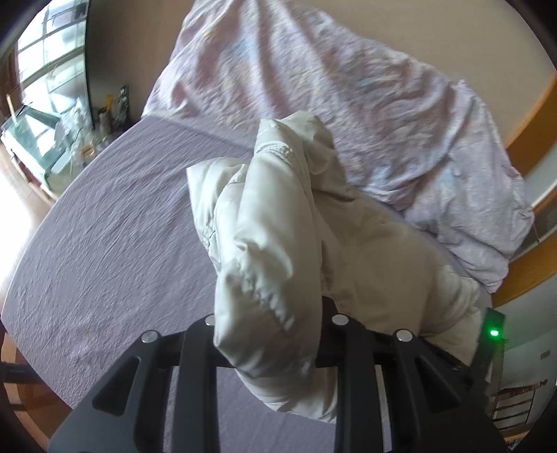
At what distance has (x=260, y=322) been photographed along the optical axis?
2.58 inches

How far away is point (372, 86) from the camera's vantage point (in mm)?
271

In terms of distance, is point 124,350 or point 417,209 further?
point 417,209

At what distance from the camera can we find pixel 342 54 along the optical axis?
9.67 inches

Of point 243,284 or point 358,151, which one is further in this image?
point 358,151

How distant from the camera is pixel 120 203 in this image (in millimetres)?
222

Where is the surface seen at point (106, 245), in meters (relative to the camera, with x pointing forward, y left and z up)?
(0.191, 0.200, -0.022)

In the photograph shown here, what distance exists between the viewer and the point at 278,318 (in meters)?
0.067

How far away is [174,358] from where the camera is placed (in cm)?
6.4

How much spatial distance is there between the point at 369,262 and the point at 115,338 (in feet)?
0.855

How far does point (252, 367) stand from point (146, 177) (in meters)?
0.282

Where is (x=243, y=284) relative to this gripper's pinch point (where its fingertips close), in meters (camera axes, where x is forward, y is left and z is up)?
(-0.064, 0.011, 0.016)

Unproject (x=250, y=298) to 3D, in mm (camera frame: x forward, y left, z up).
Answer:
(66, 9, -23)

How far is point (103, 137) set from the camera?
532 millimetres

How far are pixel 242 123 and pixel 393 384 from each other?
0.388 metres

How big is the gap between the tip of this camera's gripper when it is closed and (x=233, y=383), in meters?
0.132

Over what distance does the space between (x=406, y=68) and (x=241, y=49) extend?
11.27 inches

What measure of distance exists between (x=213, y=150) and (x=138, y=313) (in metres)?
0.262

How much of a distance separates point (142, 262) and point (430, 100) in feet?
1.690

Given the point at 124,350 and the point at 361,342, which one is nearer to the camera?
the point at 361,342

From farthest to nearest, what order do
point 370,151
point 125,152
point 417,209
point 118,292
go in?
point 417,209
point 370,151
point 125,152
point 118,292

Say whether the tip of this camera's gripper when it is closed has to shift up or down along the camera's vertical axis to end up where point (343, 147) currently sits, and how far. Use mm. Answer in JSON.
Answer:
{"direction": "up", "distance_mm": 171}

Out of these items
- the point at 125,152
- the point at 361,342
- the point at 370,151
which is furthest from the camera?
the point at 370,151

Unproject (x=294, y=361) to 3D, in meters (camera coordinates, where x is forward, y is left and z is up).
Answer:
(0.071, -0.006, -0.052)

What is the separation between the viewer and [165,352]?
0.209 ft

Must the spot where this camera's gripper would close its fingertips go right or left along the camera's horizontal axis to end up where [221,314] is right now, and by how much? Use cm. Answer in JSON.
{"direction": "left", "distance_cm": 1.8}

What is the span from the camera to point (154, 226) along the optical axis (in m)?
0.226
